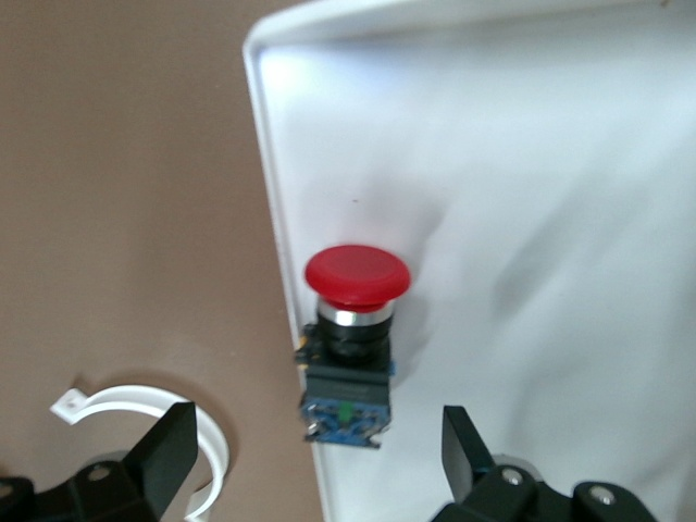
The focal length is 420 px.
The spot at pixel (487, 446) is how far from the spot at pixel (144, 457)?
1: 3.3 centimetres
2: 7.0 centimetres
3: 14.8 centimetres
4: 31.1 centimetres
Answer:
4
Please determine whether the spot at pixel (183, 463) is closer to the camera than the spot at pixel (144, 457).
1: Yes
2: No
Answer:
2
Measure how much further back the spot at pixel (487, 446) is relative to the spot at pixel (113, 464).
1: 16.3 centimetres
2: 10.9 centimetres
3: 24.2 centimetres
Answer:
3
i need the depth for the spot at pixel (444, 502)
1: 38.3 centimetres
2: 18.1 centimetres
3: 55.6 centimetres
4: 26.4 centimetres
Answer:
1
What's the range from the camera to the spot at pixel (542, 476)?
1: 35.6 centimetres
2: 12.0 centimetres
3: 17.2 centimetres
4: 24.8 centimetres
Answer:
1
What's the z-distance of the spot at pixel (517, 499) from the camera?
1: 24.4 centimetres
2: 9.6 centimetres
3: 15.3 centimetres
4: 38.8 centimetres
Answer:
2
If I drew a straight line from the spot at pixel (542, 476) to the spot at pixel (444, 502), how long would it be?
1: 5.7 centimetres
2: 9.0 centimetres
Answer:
2
